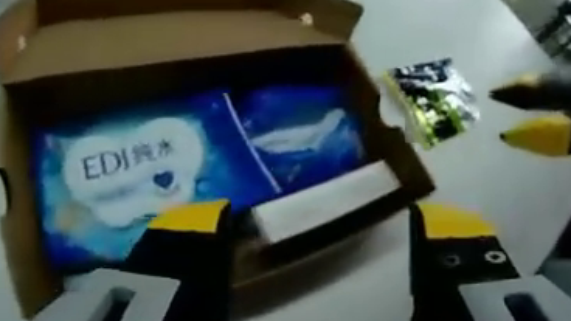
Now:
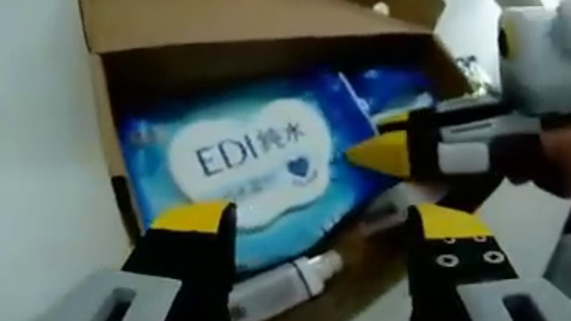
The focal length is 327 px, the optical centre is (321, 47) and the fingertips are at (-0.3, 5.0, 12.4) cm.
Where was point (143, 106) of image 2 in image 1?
[51, 121]
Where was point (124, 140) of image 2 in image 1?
[34, 149]
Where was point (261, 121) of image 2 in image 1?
[139, 137]
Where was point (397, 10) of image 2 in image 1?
[319, 20]
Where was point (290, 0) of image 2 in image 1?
[214, 19]
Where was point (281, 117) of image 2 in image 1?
[158, 133]
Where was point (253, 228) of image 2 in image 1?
[120, 228]
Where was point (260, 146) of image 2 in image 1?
[132, 158]
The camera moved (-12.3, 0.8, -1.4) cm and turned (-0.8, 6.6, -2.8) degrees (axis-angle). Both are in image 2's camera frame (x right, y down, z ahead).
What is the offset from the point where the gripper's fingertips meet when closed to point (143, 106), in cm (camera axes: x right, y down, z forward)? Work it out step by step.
In image 1: (51, 121)
Lens distortion: too large to triangulate
Estimated depth ≈ 17.4 cm
Right of the camera ≈ -10.7 cm
Down from the camera ≈ 3.5 cm
From the fingertips = (right, down, depth) - fingertips = (-10.7, 3.5, 17.4) - (-0.3, 5.0, 12.4) = (-10.4, -1.5, 5.0) cm
Between the fingers? no
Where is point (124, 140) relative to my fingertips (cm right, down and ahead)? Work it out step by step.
In image 1: (34, 149)
Lens distortion: too large to triangulate
Estimated depth ≈ 15.8 cm
Right of the camera ≈ -11.3 cm
Down from the camera ≈ 5.3 cm
From the fingertips = (right, down, depth) - fingertips = (-11.3, 5.3, 15.8) - (-0.3, 5.0, 12.4) = (-11.0, 0.3, 3.4) cm
Between the fingers? no
